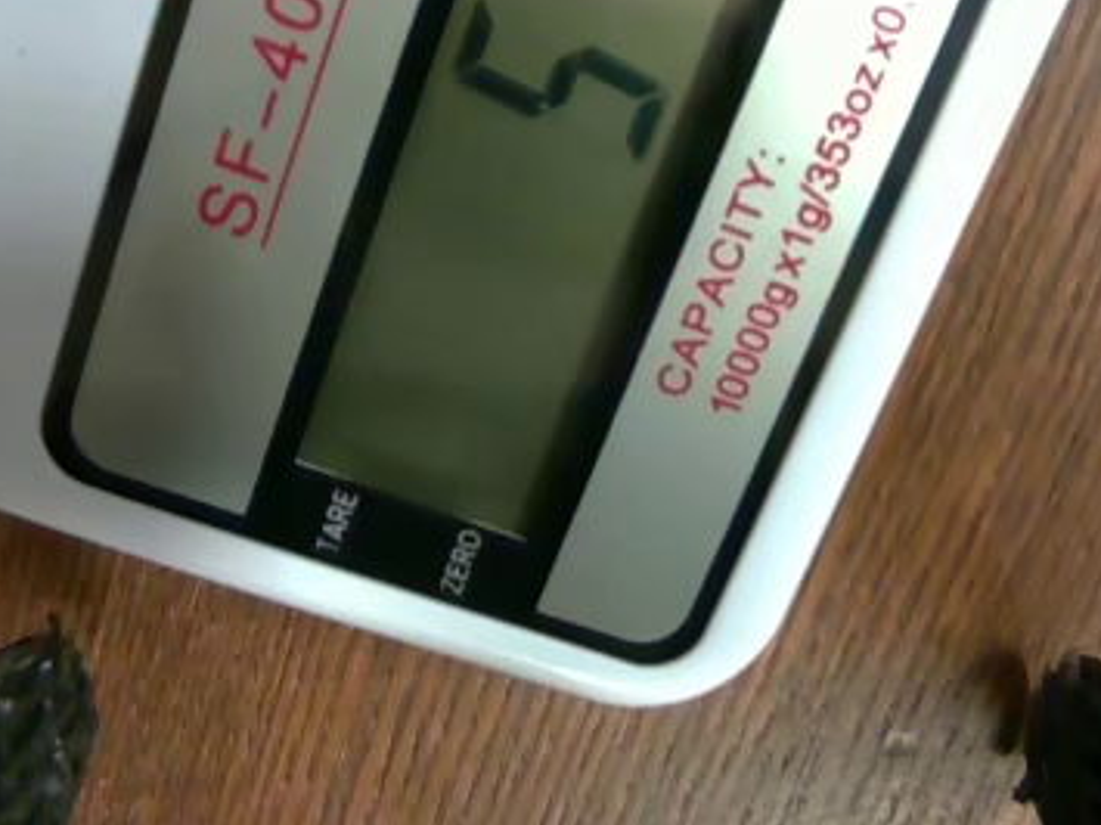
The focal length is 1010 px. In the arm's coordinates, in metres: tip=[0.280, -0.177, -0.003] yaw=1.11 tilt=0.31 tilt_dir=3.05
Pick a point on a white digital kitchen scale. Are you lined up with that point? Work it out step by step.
White digital kitchen scale: pixel (324, 200)
Going straight down, the gripper lands at: (577, 667)
Error right in the picture ≈ -0.017 m
Error up in the picture ≈ 0.047 m
Picture right, in the arm's axes = (cos(yaw), sin(yaw)) = (cos(1.11), sin(1.11)) = (0.445, 0.896)
Picture up, in the arm's axes = (-sin(yaw), cos(yaw)) = (-0.896, 0.445)
Move = error right × picture right + error up × picture up = -0.017 × (0.445, 0.896) + 0.047 × (-0.896, 0.445) = (-0.050, 0.006) m
Target = tip + move = (0.280, -0.177) + (-0.050, 0.006) = (0.230, -0.171) m
Distance to move = √((-0.050)² + 0.006²) = 0.050 m
Lined up (within 0.02 m)? 0.050 ≥ 0.02, so no
